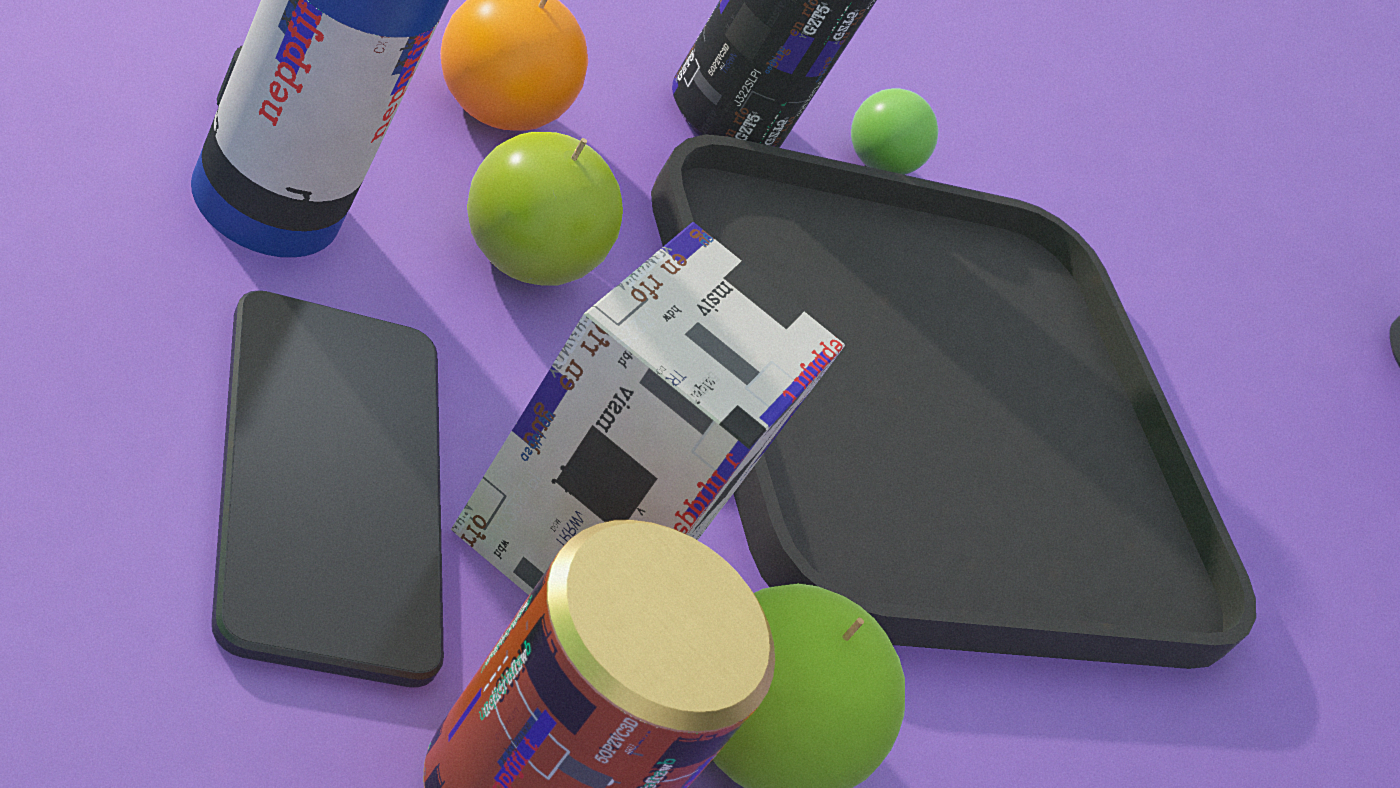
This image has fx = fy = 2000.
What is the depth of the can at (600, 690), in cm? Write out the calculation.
True span ≈ 7.1 cm
Endpoints: (507, 627), (707, 763)
Span in the image = √((707 − 507)² + (763 − 627)²) = 242 px
Distance = focal length × true span / span in the image = 2000 × 7.1 / 242 = 58.7 cm
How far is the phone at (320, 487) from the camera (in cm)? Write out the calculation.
True span ≈ 7.8 cm
Endpoints: (222, 480), (440, 496)
Span in the image = √((440 − 222)² + (496 − 480)²) = 219 px
Distance = focal length × true span / span in the image = 2000 × 7.8 / 219 = 71.2 cm
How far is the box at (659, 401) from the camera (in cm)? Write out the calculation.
True span ≈ 13.9 cm
Endpoints: (519, 586), (756, 274)
Span in the image = √((756 − 519)² + (586 − 274)²) = 392 px
Distance = focal length × true span / span in the image = 2000 × 13.9 / 392 = 70.9 cm
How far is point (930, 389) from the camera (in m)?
0.90
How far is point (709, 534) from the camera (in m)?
0.78
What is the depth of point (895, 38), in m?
1.09
